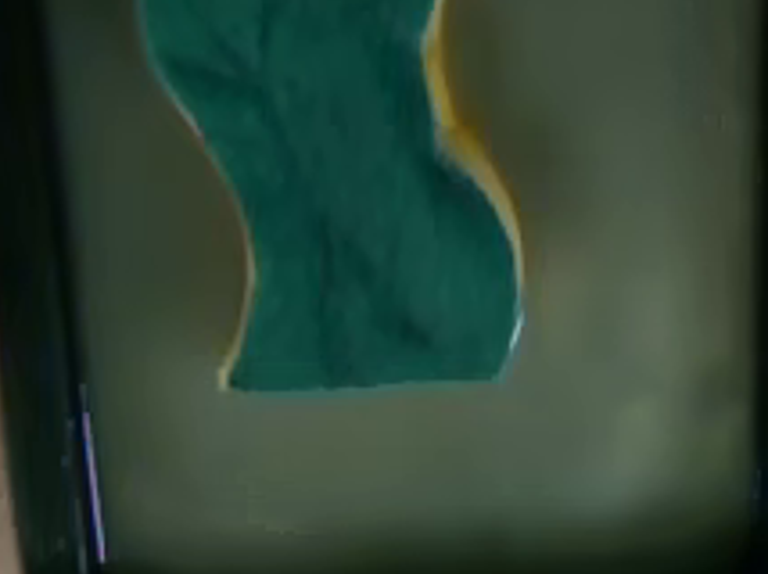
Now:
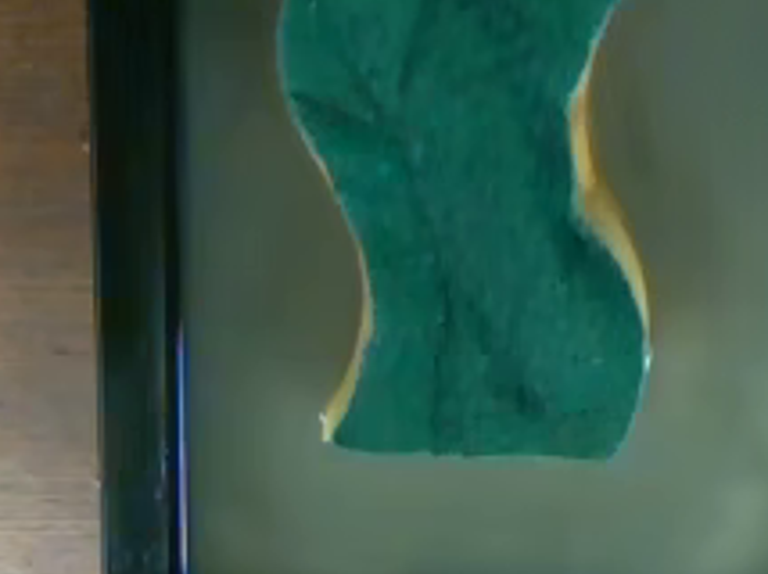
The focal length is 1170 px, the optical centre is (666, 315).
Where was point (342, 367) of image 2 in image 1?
[233, 319]
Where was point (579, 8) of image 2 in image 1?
out of view
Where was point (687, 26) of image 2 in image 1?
out of view
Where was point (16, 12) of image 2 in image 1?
out of view
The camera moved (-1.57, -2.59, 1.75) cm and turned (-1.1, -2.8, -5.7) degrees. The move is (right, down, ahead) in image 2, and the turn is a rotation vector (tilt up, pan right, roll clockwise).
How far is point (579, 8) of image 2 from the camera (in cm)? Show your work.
Match in image 1: out of view, so can't triangulate
Depth by eye ≈ 24.1 cm
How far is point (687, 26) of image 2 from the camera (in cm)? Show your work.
Match in image 1: out of view, so can't triangulate
Depth by eye ≈ 27.1 cm
